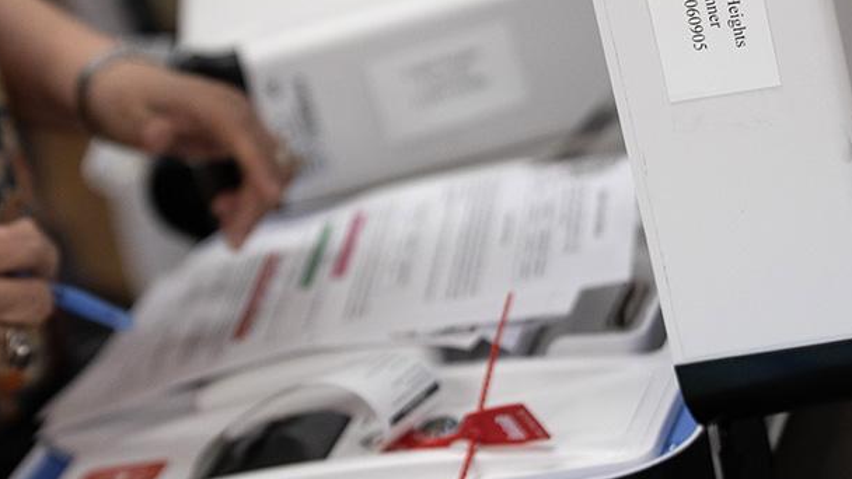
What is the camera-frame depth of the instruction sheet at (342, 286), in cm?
258.8
